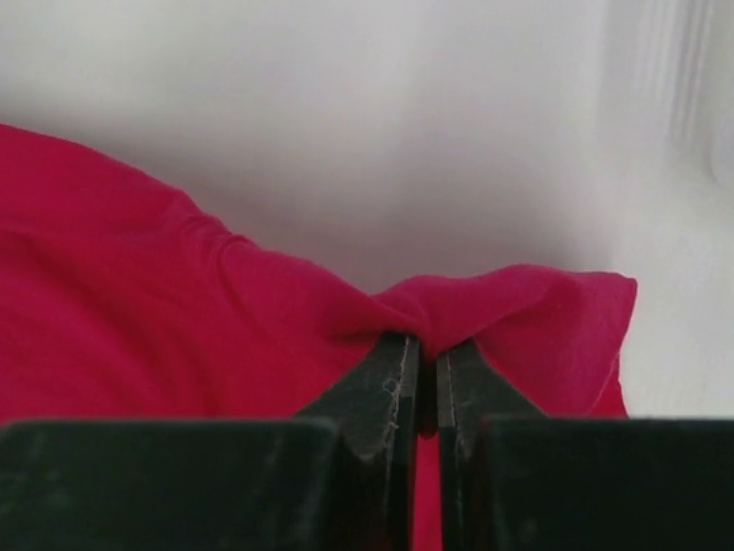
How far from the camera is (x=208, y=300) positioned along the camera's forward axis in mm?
265

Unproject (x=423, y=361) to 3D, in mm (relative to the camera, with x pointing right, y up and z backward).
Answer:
(11, -17, -114)

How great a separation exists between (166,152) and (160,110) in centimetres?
2.2

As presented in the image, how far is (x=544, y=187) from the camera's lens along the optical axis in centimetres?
29.9

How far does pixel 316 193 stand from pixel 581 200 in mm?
139

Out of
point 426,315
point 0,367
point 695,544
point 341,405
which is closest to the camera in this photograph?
point 695,544

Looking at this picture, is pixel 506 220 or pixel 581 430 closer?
pixel 581 430

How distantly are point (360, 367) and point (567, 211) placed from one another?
227mm

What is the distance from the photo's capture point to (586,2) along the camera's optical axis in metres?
0.299

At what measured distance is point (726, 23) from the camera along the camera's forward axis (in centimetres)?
29.4

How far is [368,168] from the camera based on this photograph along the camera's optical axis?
30.5 centimetres

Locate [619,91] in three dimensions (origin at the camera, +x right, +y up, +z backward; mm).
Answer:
(136, 99, -297)

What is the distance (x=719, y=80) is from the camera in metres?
0.294

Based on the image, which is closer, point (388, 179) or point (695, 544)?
point (695, 544)

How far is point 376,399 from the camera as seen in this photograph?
0.291 feet

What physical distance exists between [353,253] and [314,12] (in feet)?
0.417

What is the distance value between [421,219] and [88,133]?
17.4 centimetres

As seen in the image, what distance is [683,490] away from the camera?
3.0 centimetres

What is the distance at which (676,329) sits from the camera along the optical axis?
295mm

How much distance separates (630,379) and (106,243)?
26.3cm

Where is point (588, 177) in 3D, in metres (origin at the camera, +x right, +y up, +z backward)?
(0.118, 0.052, -0.298)

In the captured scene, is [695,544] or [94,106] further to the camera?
[94,106]

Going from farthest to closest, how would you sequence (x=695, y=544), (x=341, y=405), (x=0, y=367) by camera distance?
1. (x=0, y=367)
2. (x=341, y=405)
3. (x=695, y=544)
